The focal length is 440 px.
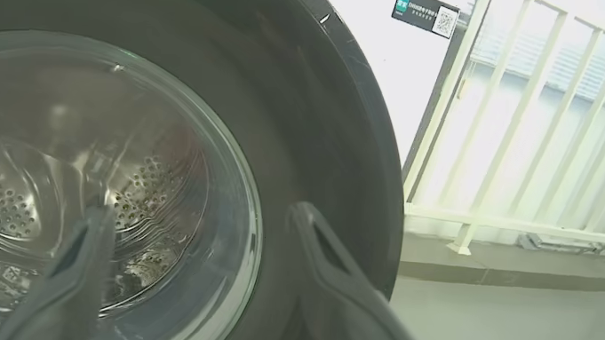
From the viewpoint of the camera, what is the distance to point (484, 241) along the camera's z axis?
212.3 cm

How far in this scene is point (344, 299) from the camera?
7.7 centimetres

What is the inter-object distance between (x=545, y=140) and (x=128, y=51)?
6.685ft

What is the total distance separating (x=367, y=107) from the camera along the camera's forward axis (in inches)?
12.27

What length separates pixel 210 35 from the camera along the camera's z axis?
0.286 metres

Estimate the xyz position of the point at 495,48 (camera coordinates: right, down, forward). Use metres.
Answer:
(0.683, -0.439, 1.762)

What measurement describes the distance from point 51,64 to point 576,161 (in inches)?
90.50

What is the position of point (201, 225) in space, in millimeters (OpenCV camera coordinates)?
(-89, 51, 378)

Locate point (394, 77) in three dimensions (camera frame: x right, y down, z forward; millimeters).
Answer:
(78, -79, 405)

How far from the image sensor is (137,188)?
35.3 cm

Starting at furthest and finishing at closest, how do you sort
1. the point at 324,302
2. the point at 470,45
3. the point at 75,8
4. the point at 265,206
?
the point at 470,45 → the point at 265,206 → the point at 75,8 → the point at 324,302

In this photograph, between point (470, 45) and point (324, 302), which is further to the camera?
point (470, 45)

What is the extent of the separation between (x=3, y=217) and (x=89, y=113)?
0.119 meters

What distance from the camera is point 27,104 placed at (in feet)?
0.945

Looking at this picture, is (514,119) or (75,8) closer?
(75,8)

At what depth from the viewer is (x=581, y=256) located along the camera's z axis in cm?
238.8

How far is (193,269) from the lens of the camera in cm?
39.1

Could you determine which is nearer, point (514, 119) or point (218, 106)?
point (218, 106)

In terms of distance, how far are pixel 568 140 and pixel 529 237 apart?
1.501 feet

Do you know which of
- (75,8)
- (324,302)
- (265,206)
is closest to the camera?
(324,302)

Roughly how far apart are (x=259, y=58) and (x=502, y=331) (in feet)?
5.097

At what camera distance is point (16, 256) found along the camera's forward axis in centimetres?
33.2

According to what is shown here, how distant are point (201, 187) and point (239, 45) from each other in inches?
5.12
